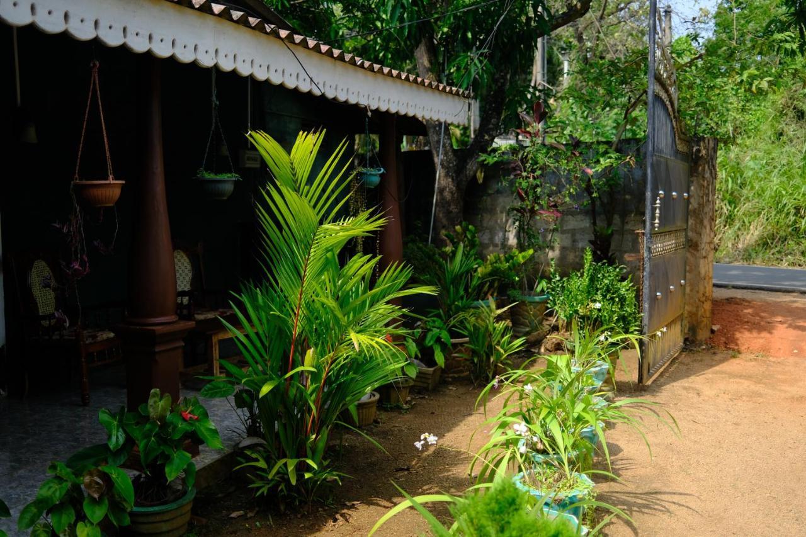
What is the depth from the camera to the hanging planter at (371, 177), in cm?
632.0
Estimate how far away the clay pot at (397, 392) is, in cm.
578.1
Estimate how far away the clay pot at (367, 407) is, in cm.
519.9
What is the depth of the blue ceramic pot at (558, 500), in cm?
321.7
